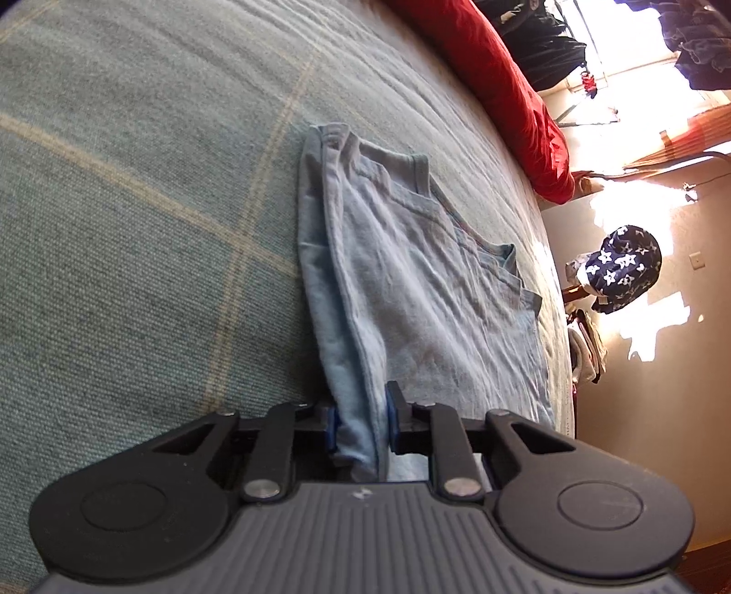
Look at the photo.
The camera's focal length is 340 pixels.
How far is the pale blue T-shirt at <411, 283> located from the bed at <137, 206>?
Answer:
Around 0.151 m.
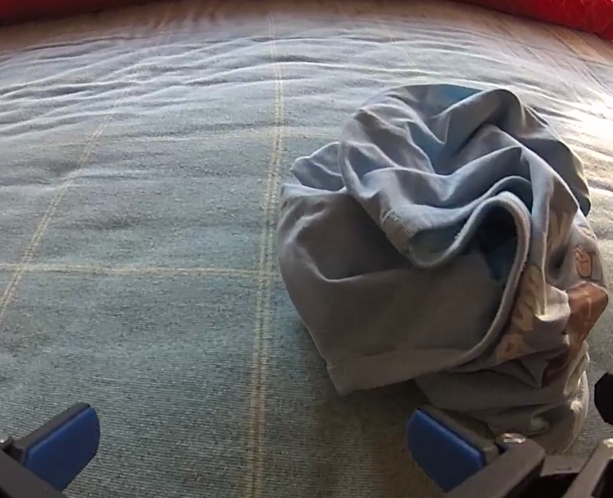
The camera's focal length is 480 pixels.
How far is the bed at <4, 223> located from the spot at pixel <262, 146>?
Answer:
Around 0.209 m.
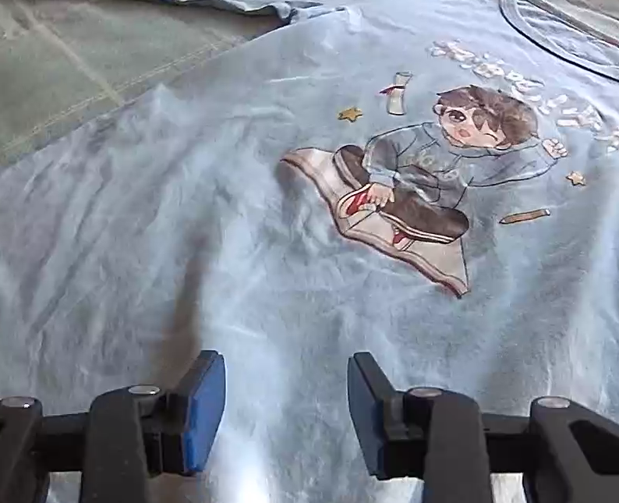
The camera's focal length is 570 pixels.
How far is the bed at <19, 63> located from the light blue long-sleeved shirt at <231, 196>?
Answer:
Around 0.257 m.
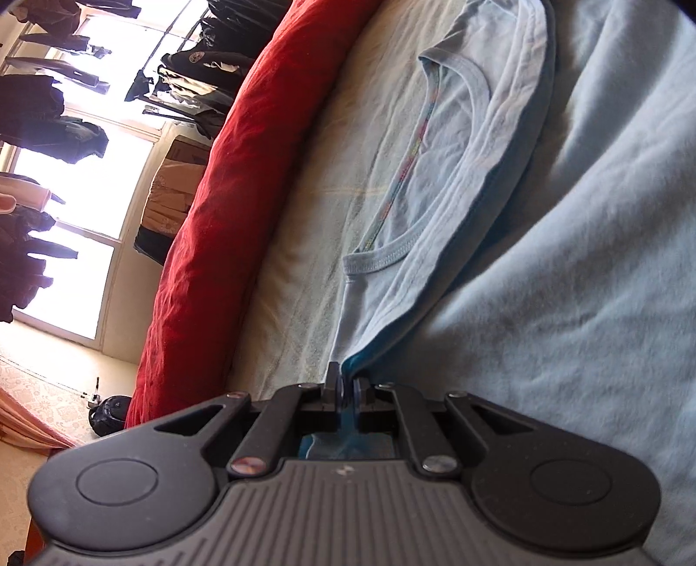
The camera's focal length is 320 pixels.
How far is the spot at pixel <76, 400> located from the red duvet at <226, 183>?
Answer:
Around 1.801 m.
